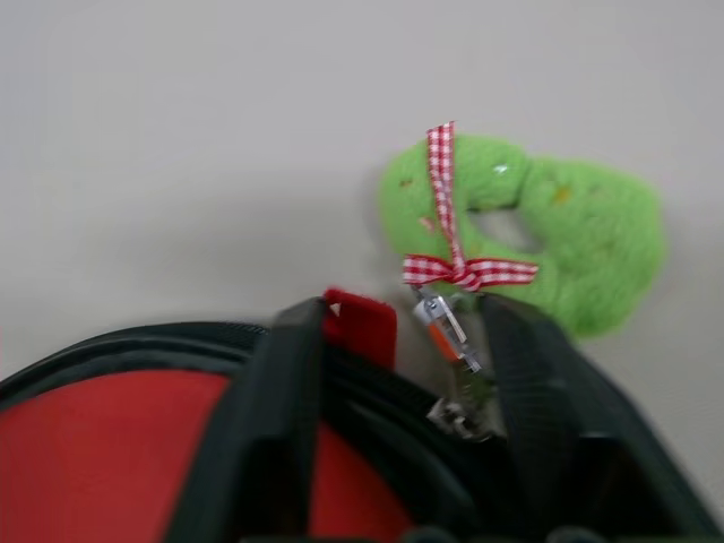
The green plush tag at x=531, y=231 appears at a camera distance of 11.8 centimetres.
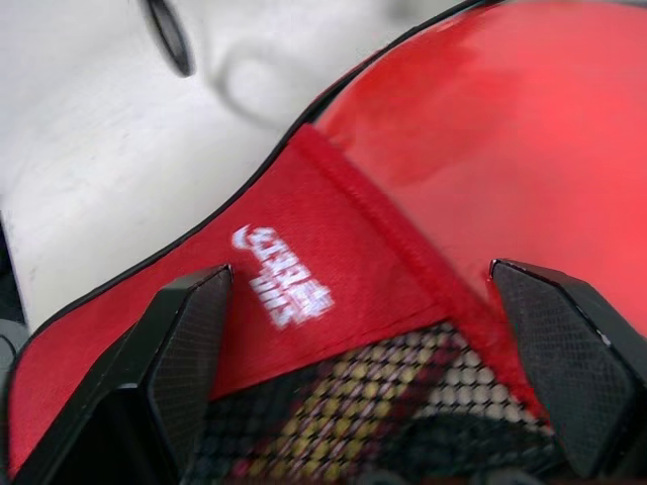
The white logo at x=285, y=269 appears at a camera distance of 10.6 centimetres.
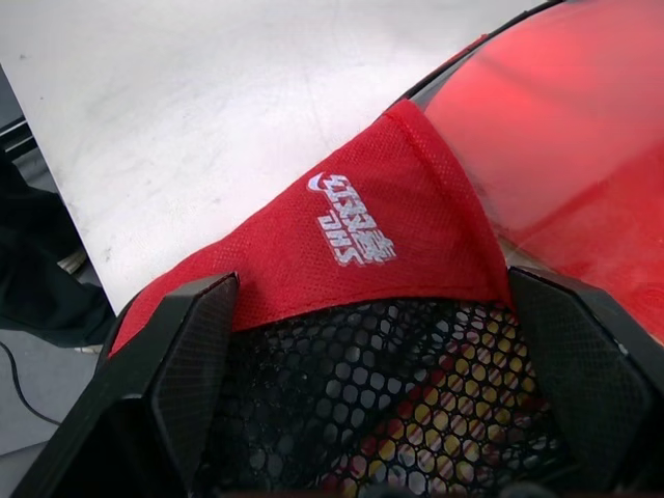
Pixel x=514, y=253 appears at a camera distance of 13.1 centimetres.
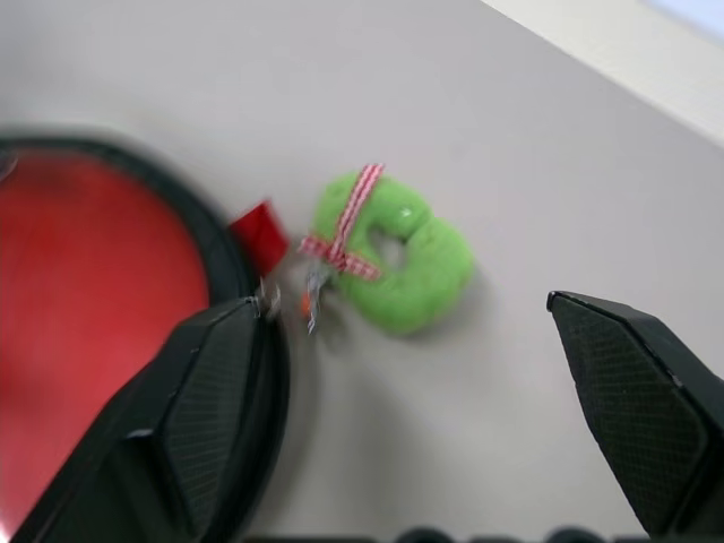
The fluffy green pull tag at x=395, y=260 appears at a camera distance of 17.7 centimetres.
